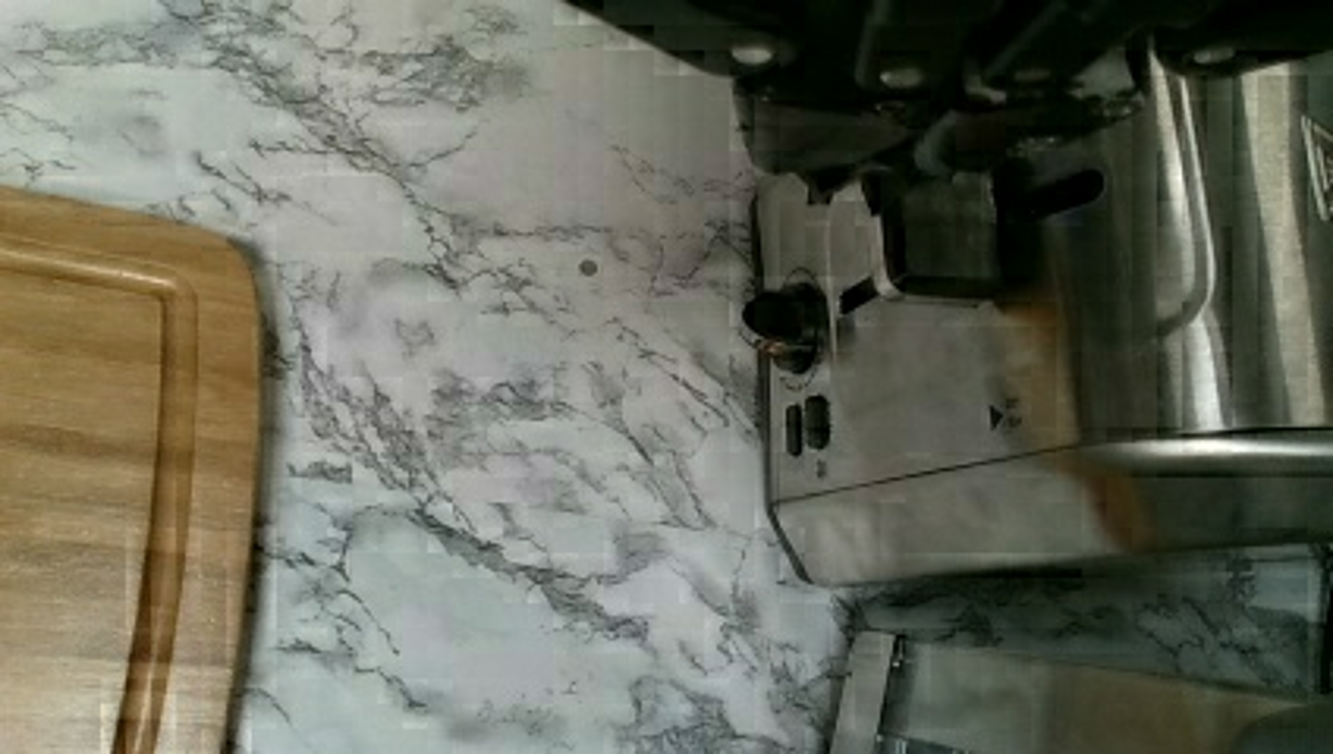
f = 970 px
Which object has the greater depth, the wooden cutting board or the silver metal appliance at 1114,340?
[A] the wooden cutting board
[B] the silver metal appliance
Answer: A
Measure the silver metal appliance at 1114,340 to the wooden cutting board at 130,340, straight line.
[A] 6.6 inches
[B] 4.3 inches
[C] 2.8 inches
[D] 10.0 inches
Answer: D
